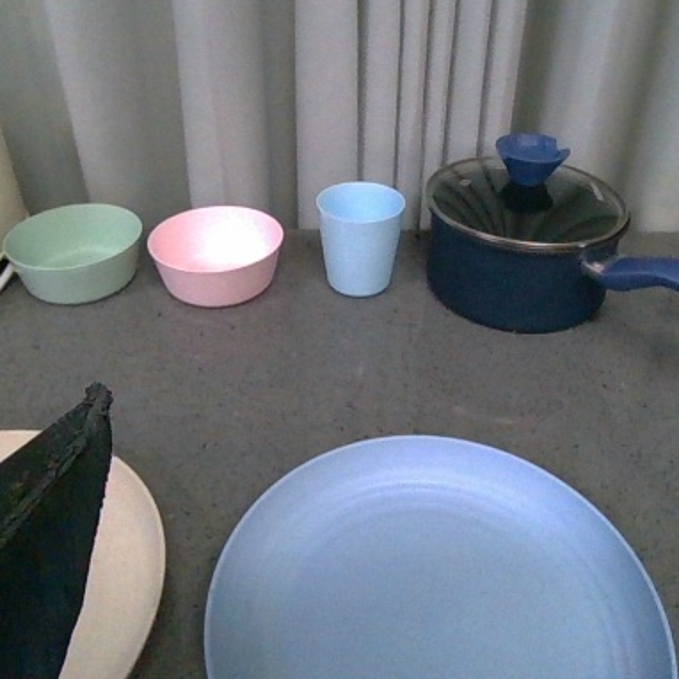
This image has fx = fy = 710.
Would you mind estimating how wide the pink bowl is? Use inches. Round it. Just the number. 4
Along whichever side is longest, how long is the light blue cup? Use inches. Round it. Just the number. 4
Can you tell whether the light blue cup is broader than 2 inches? Yes
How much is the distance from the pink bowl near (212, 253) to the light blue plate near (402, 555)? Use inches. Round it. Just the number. 14
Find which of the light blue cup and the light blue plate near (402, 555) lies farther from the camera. light blue cup
